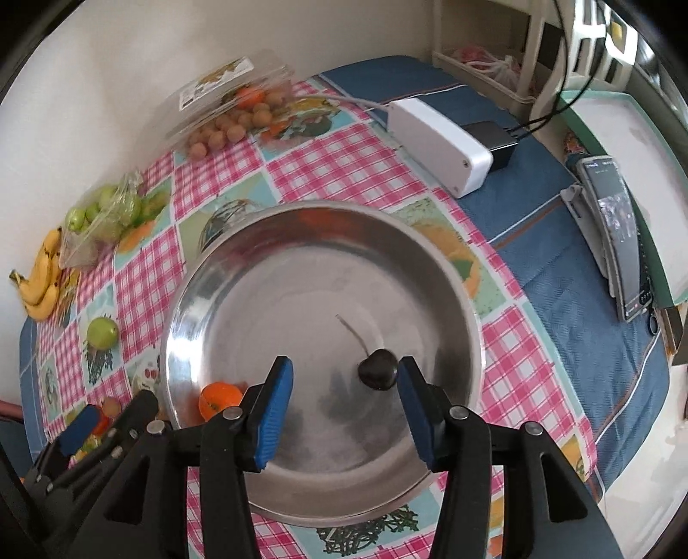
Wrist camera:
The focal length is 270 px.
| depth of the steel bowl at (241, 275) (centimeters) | 21 |
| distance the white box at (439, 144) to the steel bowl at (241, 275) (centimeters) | 21 |
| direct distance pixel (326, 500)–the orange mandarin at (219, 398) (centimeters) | 10 |
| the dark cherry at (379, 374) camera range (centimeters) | 16 |
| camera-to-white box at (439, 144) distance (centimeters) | 19 |
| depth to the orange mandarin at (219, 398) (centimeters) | 16 |
